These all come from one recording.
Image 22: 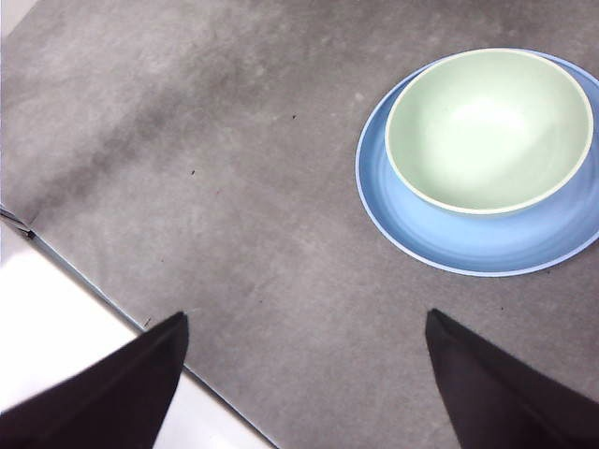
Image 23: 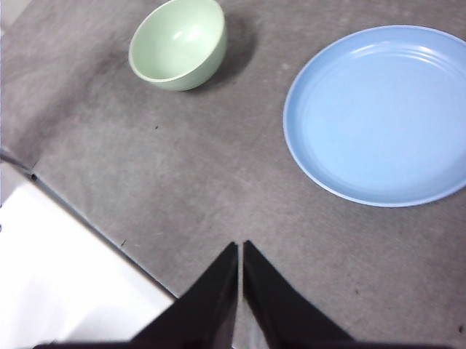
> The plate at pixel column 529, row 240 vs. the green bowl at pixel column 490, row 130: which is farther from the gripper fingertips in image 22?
the green bowl
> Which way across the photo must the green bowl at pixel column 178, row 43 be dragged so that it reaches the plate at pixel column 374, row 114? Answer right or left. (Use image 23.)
right
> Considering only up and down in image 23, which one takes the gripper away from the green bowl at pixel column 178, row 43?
down
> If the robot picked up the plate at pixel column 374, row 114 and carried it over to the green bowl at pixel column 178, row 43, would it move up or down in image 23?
up
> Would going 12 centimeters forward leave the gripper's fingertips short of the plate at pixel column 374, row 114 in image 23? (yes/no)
yes
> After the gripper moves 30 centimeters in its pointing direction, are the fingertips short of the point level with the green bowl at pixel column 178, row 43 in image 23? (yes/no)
yes
